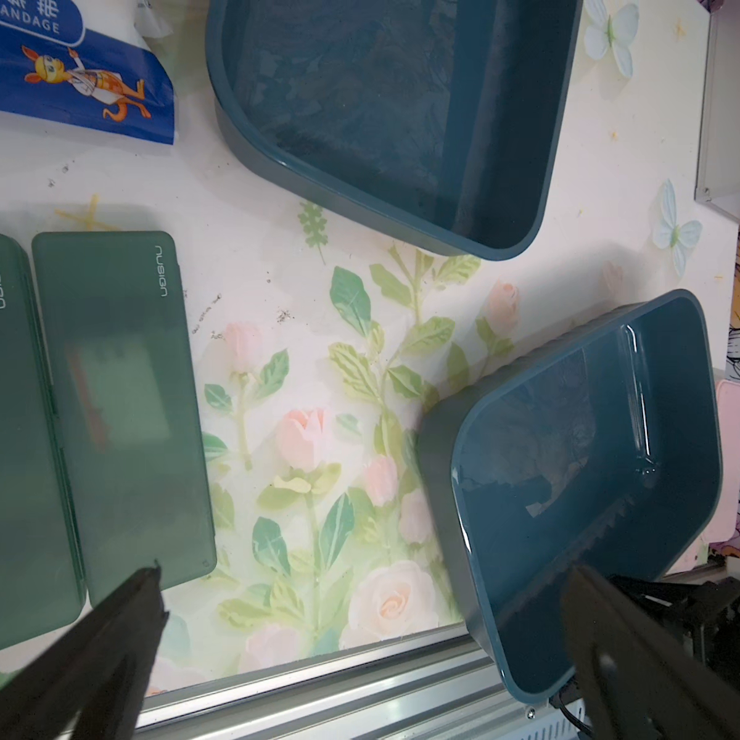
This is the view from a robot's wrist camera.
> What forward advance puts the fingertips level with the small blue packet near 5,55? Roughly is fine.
18 cm
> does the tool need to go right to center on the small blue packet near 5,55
no
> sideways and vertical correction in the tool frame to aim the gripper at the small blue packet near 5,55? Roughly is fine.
left by 18 cm / up by 12 cm
